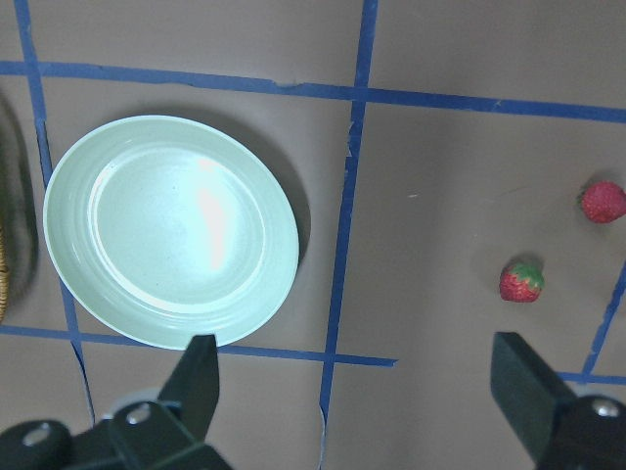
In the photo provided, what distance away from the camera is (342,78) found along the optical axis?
1.066 ft

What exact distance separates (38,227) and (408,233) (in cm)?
30.6

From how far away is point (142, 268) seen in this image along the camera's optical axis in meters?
0.383

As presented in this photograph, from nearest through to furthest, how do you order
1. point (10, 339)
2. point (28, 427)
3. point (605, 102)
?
point (28, 427) → point (605, 102) → point (10, 339)

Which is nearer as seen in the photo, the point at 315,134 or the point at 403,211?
the point at 315,134

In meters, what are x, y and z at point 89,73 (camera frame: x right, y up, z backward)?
(-0.166, 0.115, -0.328)

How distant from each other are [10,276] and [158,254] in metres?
0.141

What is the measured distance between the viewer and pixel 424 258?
0.379 metres

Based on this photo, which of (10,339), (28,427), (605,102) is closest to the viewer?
(28,427)

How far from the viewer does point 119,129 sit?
0.323m

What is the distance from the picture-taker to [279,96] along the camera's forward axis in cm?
33.1

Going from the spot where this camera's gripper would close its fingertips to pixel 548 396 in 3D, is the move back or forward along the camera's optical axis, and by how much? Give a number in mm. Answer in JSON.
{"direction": "back", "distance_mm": 51}

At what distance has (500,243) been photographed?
0.372 meters

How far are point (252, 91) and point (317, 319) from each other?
200 mm

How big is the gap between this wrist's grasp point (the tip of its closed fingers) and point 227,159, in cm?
21.7

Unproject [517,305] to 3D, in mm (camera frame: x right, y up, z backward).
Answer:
(171, -62, -395)

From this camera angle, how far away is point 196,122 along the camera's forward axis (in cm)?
31.6

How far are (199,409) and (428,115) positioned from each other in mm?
273

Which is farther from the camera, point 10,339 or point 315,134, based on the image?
point 10,339

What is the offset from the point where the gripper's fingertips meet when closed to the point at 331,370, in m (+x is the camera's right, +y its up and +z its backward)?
(-0.001, -0.090, -0.270)

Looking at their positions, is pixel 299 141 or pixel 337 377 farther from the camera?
pixel 337 377

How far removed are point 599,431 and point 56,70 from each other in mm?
376

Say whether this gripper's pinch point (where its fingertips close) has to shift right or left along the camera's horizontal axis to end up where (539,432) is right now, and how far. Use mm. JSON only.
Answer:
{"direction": "right", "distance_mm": 42}

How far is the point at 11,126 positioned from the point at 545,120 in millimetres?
399

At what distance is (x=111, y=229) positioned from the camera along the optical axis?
0.369m

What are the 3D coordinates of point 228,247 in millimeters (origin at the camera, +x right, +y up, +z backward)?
(-75, -11, -374)

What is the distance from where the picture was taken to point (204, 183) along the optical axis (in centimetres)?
35.3
